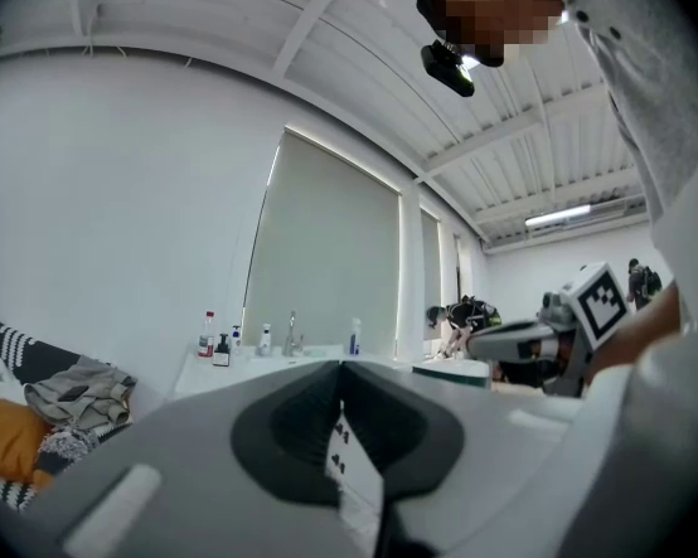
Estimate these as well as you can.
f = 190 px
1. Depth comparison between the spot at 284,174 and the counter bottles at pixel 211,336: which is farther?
The spot at 284,174
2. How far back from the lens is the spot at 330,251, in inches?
60.3 inches
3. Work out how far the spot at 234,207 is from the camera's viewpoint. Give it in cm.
94.5 centimetres
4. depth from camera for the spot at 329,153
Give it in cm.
161.0 centimetres
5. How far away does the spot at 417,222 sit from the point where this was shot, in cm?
216.6 centimetres
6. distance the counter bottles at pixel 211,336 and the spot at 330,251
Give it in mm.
1068 millimetres
